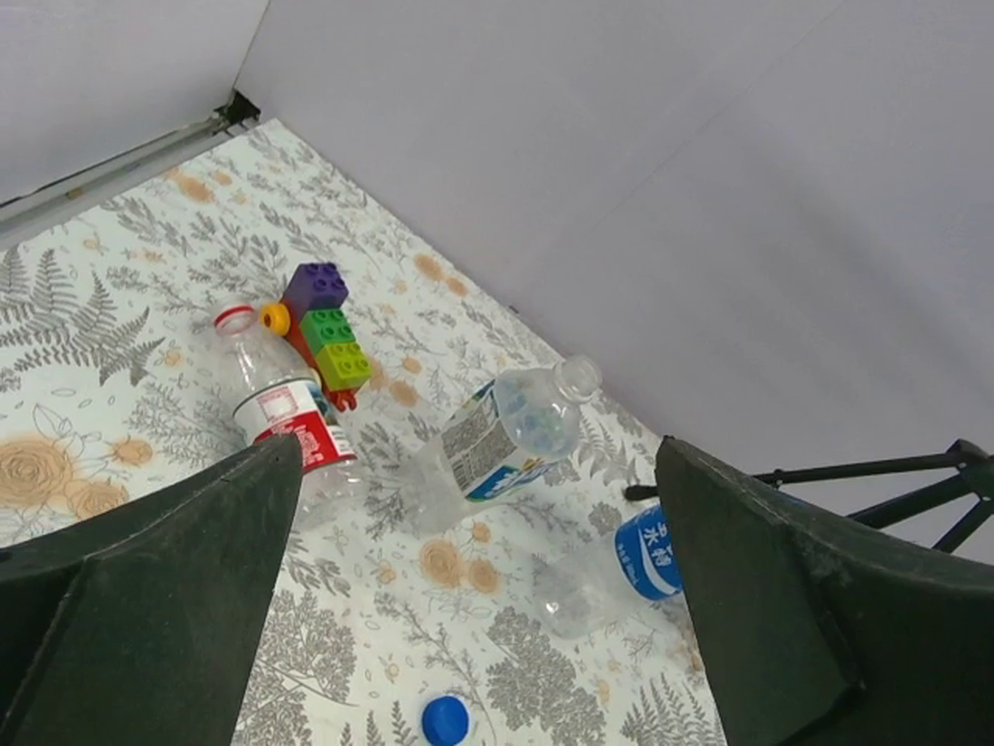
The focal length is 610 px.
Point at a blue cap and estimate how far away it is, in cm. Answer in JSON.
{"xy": [444, 718], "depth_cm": 39.8}
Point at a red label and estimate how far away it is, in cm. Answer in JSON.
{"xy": [286, 417], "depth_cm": 39.8}
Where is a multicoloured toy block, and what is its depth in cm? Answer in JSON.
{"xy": [322, 327], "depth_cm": 47.7}
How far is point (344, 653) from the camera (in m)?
0.392
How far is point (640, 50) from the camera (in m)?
0.578
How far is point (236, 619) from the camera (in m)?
0.114
